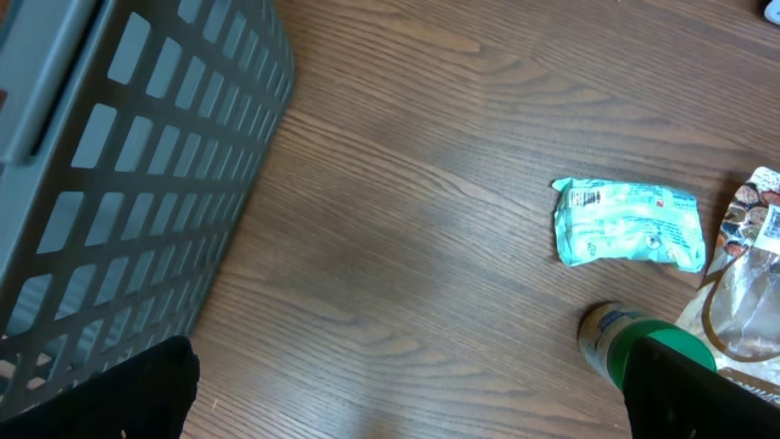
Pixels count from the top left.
Query: i need the depth for the grey basket at (123, 195)
Tell me briefly.
Result: Somewhere near 18.1 centimeters.
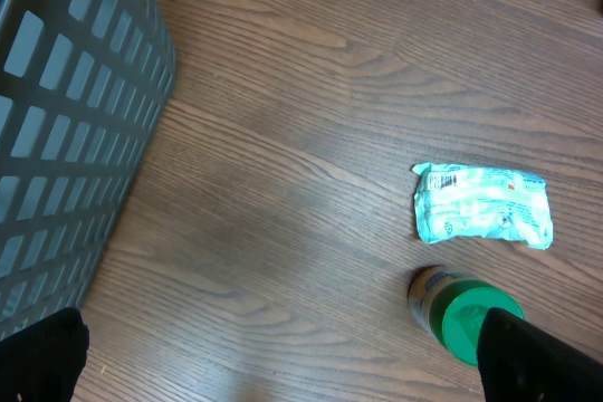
Query: i need the depth for the grey basket at (21, 169)
Tell me briefly.
Result: Somewhere near 17.9 centimeters.
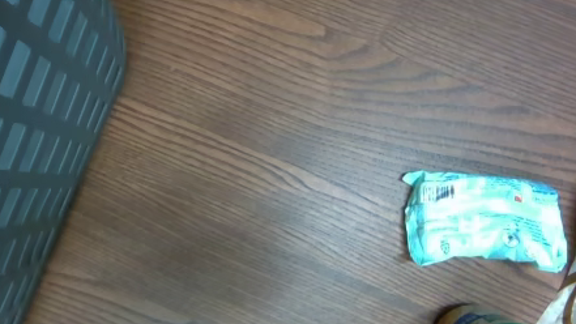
Query: i need the depth for the green packet at (477, 216)
Tell me briefly.
Result: Somewhere near 33.9 centimeters.
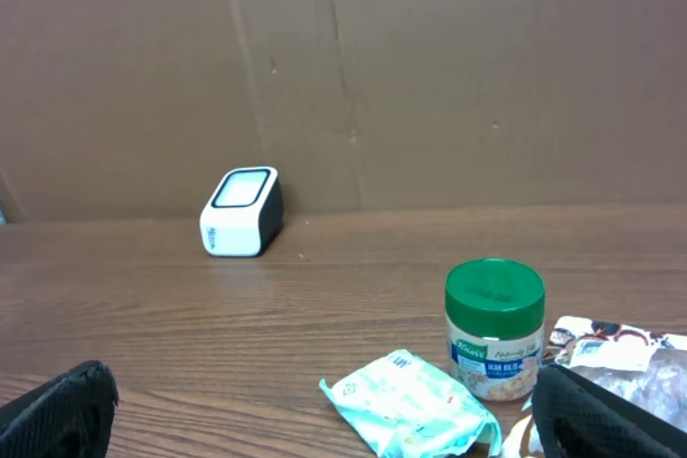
Query: i need the depth for the green-lidded jar at (495, 303)
Tell me briefly.
Result: Somewhere near 27.4 centimeters.
